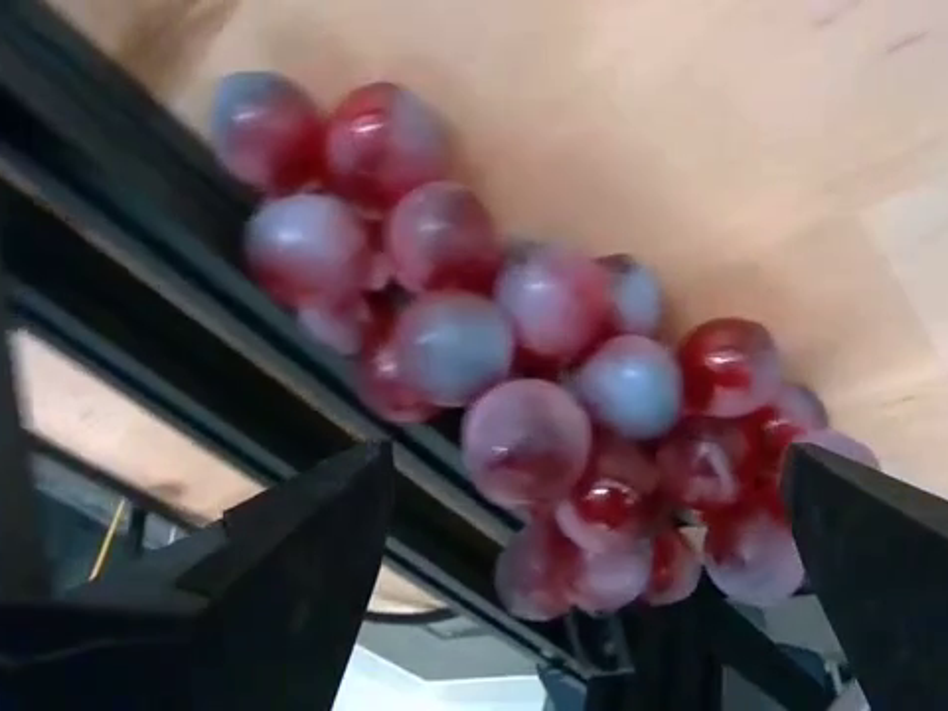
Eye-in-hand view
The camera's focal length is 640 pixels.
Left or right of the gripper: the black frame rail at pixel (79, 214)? left
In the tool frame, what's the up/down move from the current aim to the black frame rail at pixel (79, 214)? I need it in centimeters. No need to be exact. 4 cm up
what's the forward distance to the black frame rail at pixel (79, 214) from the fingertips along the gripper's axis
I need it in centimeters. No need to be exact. 3 cm
